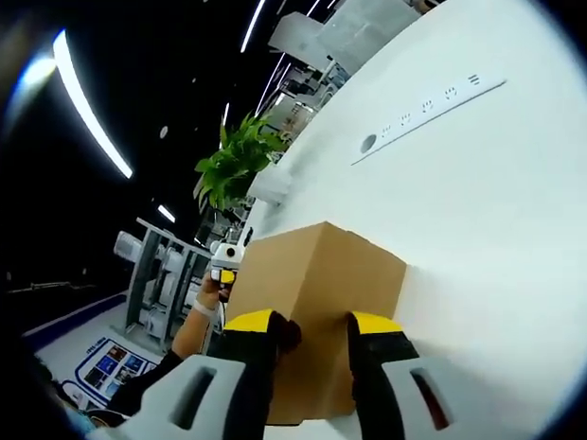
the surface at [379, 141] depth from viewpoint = 283 millimeters
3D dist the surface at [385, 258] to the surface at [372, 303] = 35 millimeters
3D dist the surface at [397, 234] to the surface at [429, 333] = 106 millimeters
